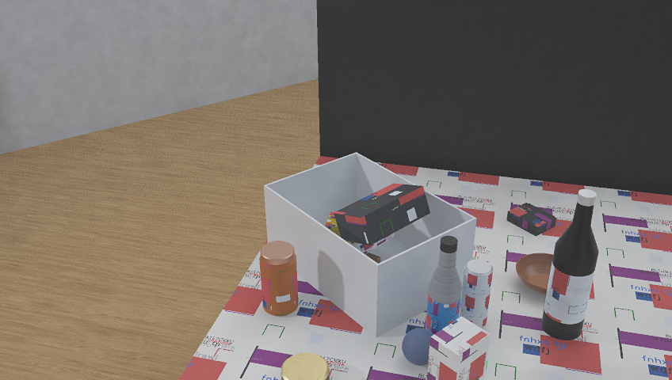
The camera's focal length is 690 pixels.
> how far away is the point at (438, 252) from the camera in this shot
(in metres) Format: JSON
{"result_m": 1.35}
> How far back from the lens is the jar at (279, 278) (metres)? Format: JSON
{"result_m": 1.34}
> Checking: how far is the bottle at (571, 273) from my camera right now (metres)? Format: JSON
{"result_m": 1.25}
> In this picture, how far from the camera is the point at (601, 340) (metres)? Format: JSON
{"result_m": 1.32}
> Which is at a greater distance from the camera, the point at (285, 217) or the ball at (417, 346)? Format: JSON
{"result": "point at (285, 217)"}
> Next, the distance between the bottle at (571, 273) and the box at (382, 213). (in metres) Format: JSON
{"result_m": 0.37}
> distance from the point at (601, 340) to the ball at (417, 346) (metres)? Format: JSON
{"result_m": 0.37}
